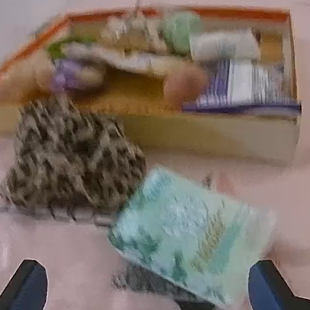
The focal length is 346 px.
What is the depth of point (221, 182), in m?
0.226
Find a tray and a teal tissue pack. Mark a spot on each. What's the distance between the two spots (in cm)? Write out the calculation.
Tray: at (291, 133), depth ≈ 20.8 cm
Teal tissue pack: at (193, 239), depth ≈ 16.5 cm
Difference in the image plane ≈ 9.0 cm
Depth difference = 20.8 - 16.5 = 4.3 cm
Distance = sqrt(difference in the image plane^2 + depth difference^2) = sqrt(9.0^2 + 4.3^2) = 10.0 cm
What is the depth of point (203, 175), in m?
0.233
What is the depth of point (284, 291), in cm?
9.2
